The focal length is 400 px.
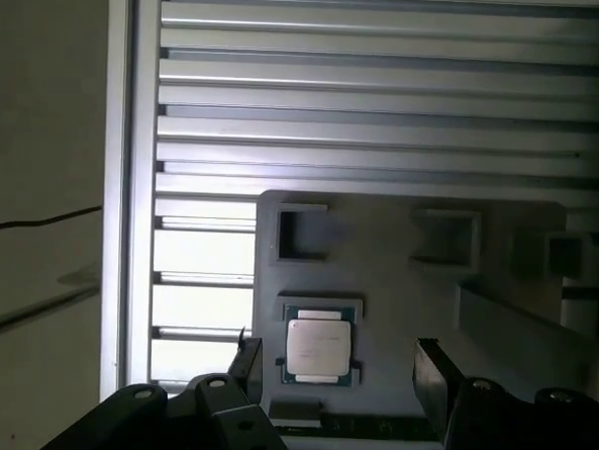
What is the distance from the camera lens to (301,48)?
280mm

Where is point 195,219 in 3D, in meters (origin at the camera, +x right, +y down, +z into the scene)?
(-0.074, -0.004, 0.285)

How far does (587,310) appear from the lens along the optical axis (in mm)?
281

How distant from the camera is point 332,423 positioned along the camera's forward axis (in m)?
0.272

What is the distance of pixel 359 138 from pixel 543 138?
131mm

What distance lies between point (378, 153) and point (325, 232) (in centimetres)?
6.7

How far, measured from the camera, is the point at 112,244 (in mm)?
285

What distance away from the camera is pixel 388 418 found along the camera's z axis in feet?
0.913

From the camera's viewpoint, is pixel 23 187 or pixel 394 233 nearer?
pixel 394 233

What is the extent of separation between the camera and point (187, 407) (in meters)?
0.104

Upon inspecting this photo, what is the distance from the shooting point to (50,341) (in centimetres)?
113.2

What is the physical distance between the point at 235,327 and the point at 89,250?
993mm

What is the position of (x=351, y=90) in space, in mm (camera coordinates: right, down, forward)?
(36, -94, 280)

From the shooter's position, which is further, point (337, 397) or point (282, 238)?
point (337, 397)

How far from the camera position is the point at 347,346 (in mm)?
264

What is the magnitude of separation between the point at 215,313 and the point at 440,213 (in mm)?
168

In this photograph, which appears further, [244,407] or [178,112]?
[178,112]
